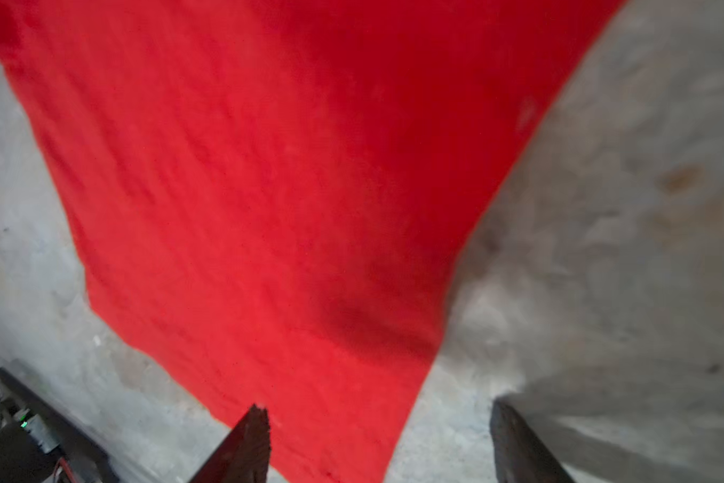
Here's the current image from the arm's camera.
| the red cloth at (288,58) ahead of fingertips along the tool axis | 27 mm |
| the red cloth at (288,58) left or right of hand | left |
| Fingers up or down in cam image for the red cloth at (288,58) | up |
